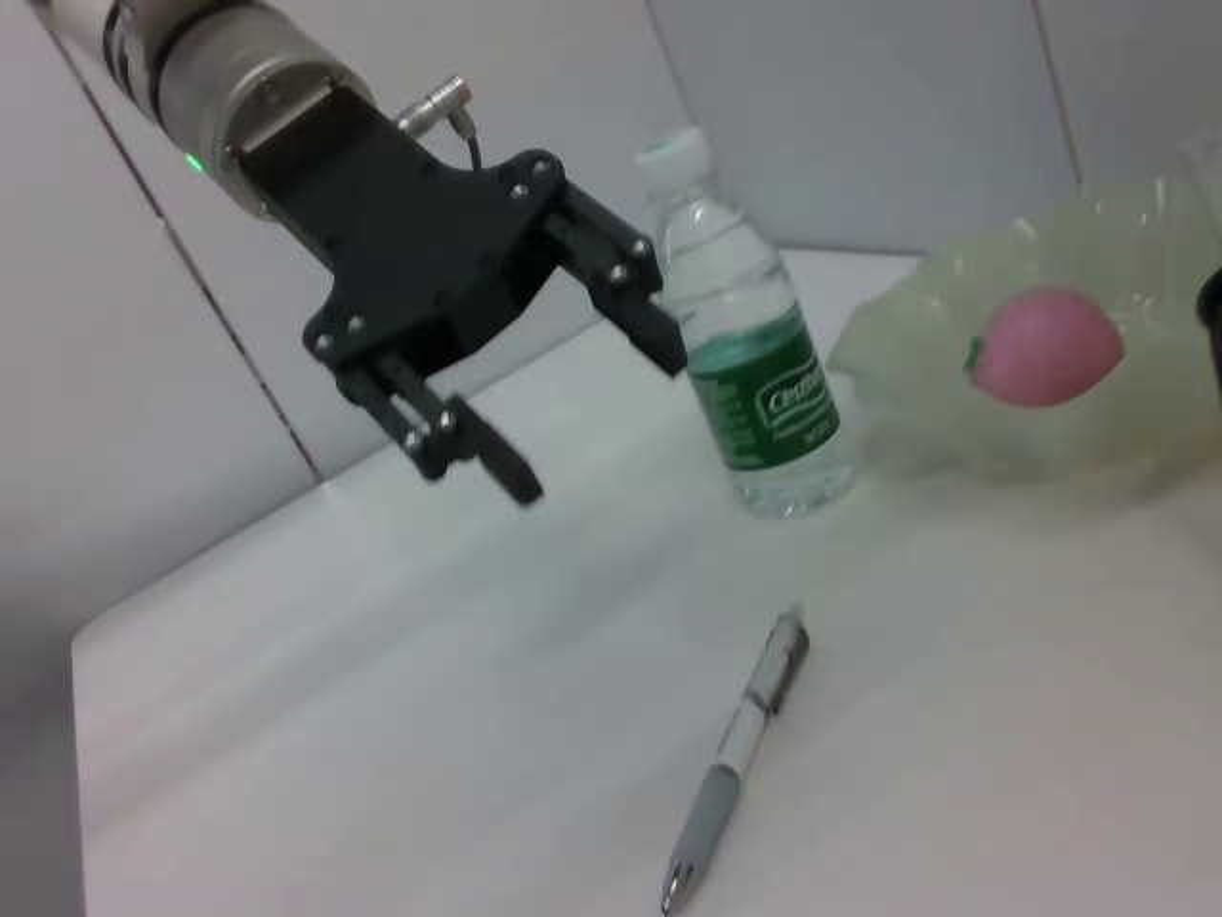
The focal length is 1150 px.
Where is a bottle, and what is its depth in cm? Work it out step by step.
Location: (749, 352)
Edges: (669, 138), (808, 511)
Span in the image = √((808 - 669)² + (511 - 138)²) = 398 px
Actual span ≈ 18.2 cm
Distance = focal length × actual span / span in the image = 1150 × 18.2 / 398 = 52.6 cm
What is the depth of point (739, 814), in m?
0.39
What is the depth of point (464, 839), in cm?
44.0
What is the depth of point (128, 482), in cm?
82.8
